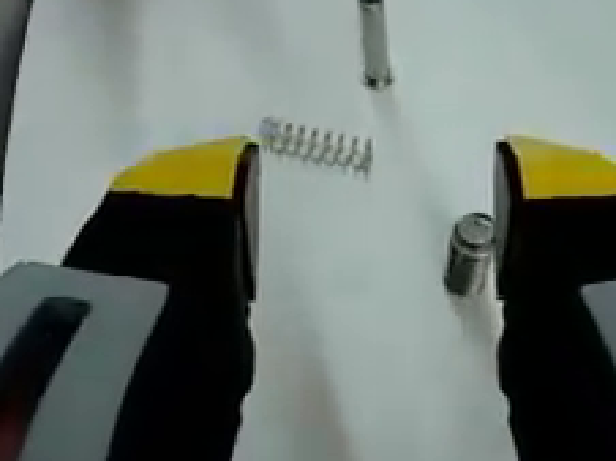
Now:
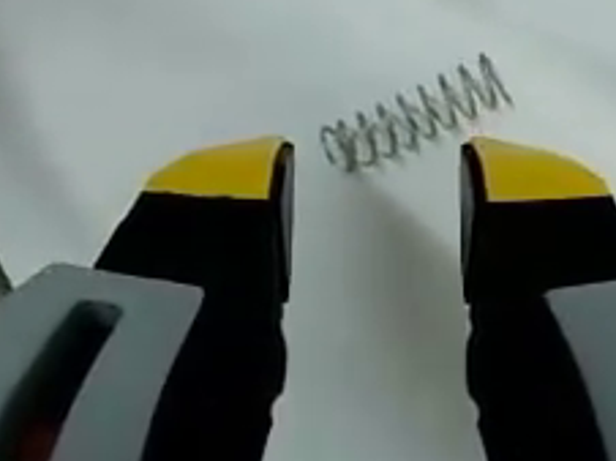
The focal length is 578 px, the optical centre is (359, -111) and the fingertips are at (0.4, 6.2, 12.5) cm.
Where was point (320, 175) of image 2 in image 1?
[274, 174]
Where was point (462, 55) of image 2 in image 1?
[360, 133]
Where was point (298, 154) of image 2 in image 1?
[262, 154]
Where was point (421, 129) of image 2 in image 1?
[316, 154]
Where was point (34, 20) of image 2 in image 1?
out of view
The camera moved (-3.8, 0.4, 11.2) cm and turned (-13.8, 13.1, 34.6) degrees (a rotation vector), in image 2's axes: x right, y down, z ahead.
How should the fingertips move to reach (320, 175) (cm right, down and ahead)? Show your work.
In image 1: (274, 174)
Lens distortion: large, but it has little effect on this depth
Without the rotation = (274, 174) rotated by (13.8, -13.1, -34.6) degrees = (285, 64)
Parallax in y = 64 − 175 = -111 px
Pixels from centre = 64 − (-111) = 175 px
Depth = (focal length × move down − pixels from centre × move ahead) ÷ parallax = (578 × 0.4 − 175 × 11.2) ÷ (-111) = (231.2 − 1960) ÷ (-111) = -1728.8 ÷ (-111) = 15.6 cm
Right of the camera ≈ -1.2 cm
Down from the camera ≈ 8.5 cm
Offset = (right, down, depth) − fingertips = (-1.2, 8.5, 15.6) − (0.4, 6.2, 12.5) = (-1.6, 2.3, 3.1) cm
Would closing now pinch that exact spot? no
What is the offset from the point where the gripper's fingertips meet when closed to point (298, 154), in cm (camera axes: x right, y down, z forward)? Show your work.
In image 1: (262, 154)
Lens distortion: too large to triangulate
Estimated depth ≈ 15.9 cm
Right of the camera ≈ -1.8 cm
Down from the camera ≈ 7.9 cm
Offset = (right, down, depth) − fingertips = (-1.8, 7.9, 15.9) − (0.4, 6.2, 12.5) = (-2.2, 1.7, 3.4) cm
Would closing now pinch that exact spot? no
